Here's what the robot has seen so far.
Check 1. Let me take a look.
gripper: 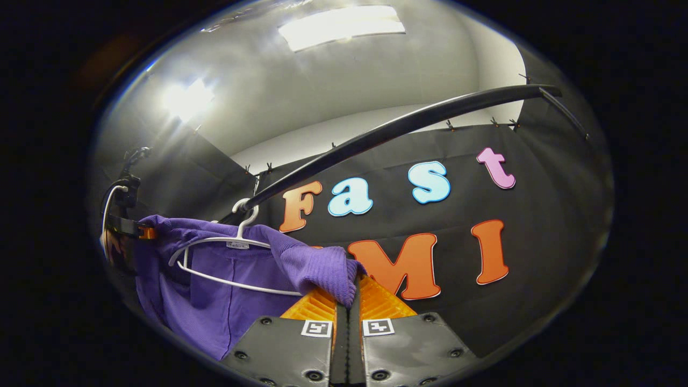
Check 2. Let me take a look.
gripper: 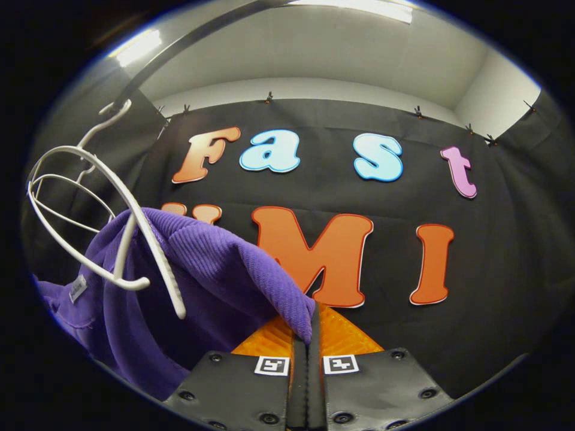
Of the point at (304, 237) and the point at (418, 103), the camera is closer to the point at (304, 237).
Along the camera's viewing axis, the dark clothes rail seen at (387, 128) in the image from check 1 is 5.8 inches out.
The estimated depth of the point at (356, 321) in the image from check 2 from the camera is 18.0 inches.
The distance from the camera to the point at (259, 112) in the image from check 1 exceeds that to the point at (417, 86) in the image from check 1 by 12.5 inches.
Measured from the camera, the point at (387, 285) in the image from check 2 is 18.9 inches away.
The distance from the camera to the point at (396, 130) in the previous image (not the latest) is 5.7 inches.
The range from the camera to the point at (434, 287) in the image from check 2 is 17.5 inches.
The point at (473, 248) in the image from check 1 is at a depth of 20.8 inches.
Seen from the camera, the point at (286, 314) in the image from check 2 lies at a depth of 3.9 inches.
